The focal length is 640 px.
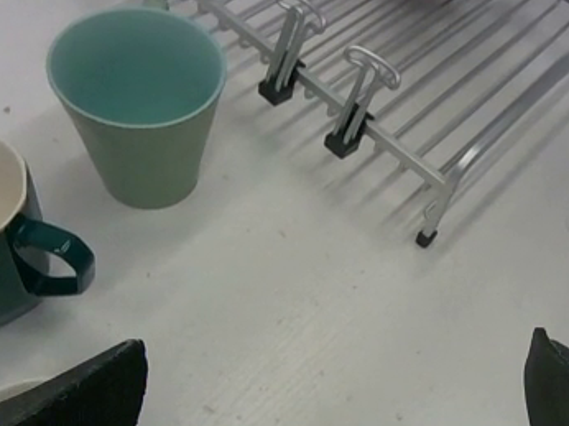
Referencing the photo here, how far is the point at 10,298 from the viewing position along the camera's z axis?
0.40 m

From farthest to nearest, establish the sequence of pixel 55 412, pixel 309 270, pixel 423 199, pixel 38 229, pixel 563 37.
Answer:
pixel 563 37
pixel 423 199
pixel 309 270
pixel 38 229
pixel 55 412

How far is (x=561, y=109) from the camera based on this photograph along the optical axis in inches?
24.02

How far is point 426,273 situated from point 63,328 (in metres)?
0.26

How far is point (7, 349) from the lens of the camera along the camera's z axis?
421 mm

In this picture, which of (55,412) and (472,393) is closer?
(55,412)

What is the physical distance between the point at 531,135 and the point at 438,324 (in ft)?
0.76

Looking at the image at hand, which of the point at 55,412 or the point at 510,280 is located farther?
the point at 510,280

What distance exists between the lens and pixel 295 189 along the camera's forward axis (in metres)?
0.52

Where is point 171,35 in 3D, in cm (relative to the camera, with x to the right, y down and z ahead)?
(-7.4, -11.9, 45.9)

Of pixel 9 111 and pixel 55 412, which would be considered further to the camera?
pixel 9 111

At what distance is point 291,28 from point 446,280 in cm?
21.7

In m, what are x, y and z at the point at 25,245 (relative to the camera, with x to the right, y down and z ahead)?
(-0.136, 0.018, 0.359)

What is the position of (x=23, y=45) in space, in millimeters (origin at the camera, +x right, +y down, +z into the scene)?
(-211, -136, 570)

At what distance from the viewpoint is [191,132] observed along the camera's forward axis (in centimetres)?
42.1

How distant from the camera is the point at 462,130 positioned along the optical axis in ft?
1.89

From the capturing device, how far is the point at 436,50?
0.63m

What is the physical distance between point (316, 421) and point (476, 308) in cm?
15.3

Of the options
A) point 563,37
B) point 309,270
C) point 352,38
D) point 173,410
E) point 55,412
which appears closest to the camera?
point 55,412

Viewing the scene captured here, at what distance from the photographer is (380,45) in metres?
0.62

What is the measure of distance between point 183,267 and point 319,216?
0.367ft

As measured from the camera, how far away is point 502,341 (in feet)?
1.50

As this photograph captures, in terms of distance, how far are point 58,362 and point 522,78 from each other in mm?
488
